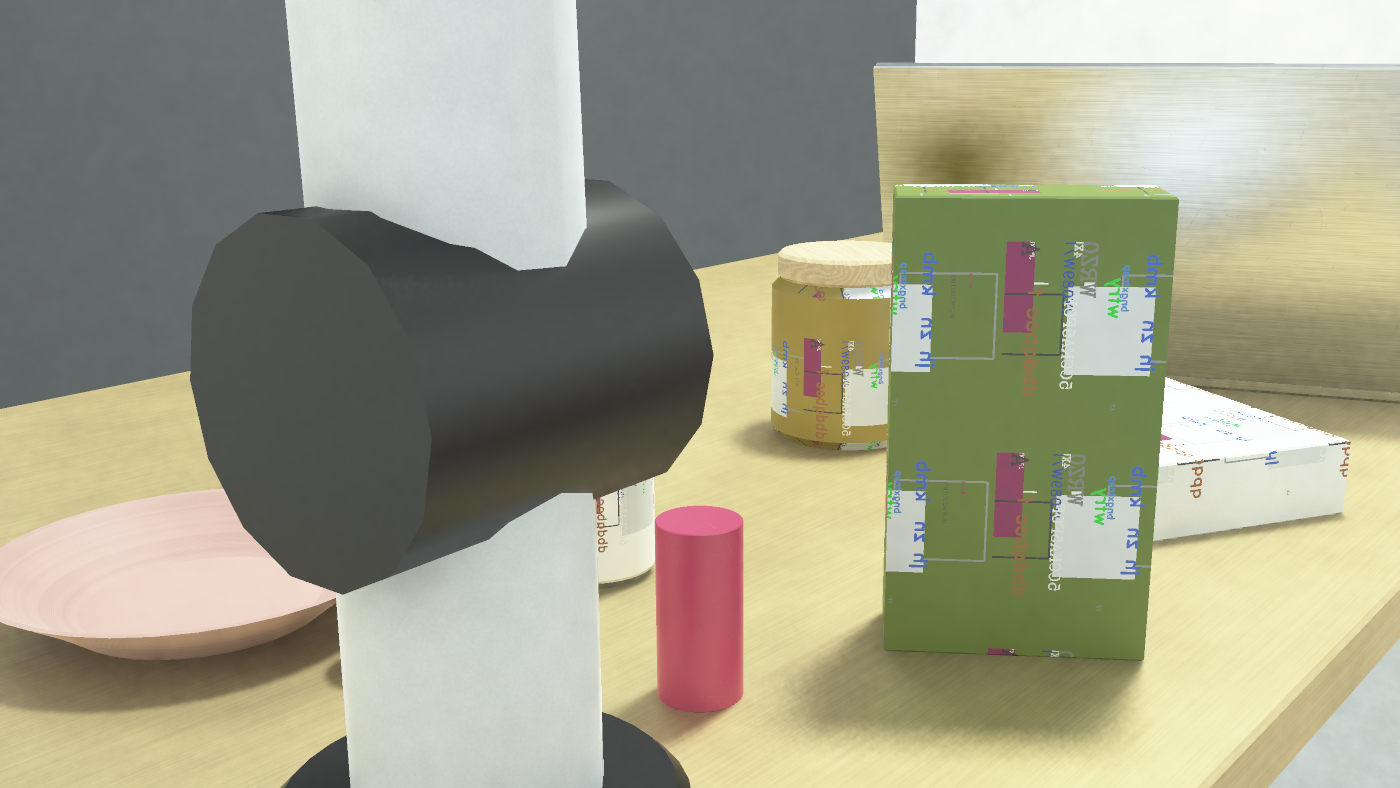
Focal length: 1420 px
the cylinder at (699,607)–the jar at (832,344) distance (metres): 0.320
extra camera distance the plate at (154,581) compared to point (457,272) (metres): 0.301
the jar at (832,344) vs the box at (1025,417) nearer camera: box
viewer distance to the cylinder at (699,607) (metres): 0.484
foreground pick, point (318,536) vs point (1291,279): point (318,536)
